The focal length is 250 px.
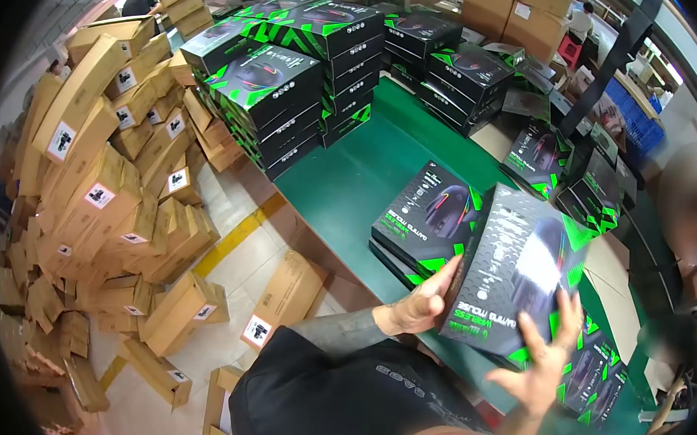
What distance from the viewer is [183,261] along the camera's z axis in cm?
110.4

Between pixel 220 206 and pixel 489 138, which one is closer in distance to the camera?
pixel 489 138

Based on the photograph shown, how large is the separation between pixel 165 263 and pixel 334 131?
1.082 meters

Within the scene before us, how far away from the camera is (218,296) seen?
1.083m

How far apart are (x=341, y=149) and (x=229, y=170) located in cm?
112.0

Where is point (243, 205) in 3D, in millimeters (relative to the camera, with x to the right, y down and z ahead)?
(-604, -70, 1342)

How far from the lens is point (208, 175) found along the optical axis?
4.774ft

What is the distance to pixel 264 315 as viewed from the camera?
952mm

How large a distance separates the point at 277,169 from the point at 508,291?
1.711 ft

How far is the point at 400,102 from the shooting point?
2.290 ft

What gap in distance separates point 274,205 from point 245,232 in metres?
0.228

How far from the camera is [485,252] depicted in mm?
235

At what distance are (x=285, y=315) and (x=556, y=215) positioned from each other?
3.259 feet

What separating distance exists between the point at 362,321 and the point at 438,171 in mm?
304

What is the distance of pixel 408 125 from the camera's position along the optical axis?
2.224ft

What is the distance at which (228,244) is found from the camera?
127.7 cm

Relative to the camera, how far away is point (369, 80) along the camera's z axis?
0.508 m

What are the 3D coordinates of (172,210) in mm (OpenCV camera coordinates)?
(-834, -33, 960)

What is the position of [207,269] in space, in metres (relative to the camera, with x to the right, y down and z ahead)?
(-0.811, 0.292, 1.238)
